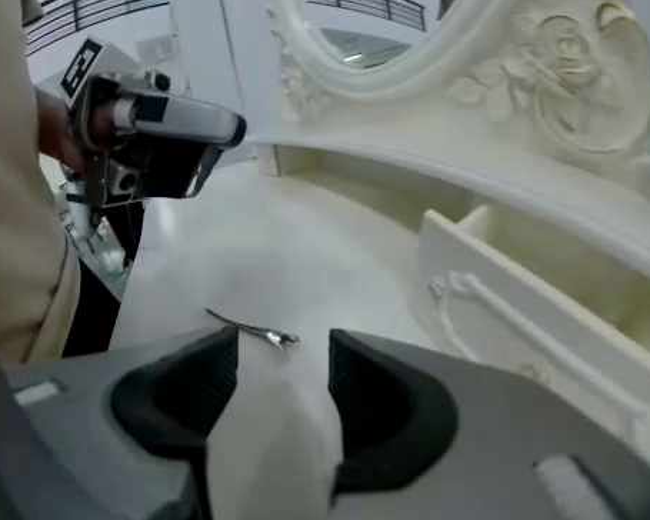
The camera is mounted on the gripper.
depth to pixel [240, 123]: 12.4 centimetres
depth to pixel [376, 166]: 30.0 centimetres
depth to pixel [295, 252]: 22.2 centimetres
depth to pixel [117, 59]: 7.9 centimetres
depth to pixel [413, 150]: 17.3 centimetres
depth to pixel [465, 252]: 10.2 centimetres
